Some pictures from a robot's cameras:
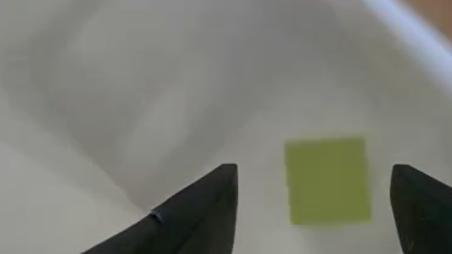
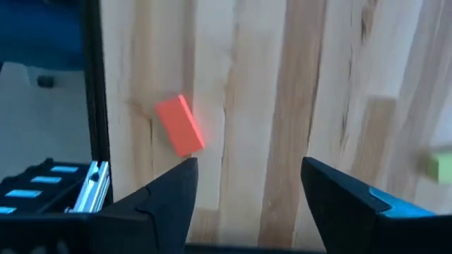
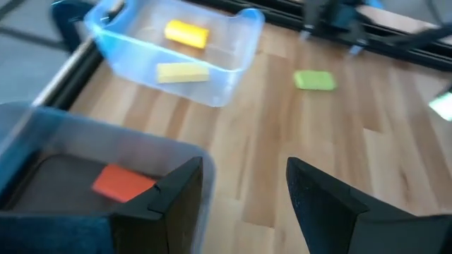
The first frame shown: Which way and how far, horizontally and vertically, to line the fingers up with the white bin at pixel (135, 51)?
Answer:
Left by 8.0 cm, up by 2.1 cm.
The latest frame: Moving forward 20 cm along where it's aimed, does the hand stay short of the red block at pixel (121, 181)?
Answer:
No.
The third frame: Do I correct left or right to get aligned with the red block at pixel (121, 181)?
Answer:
Left.
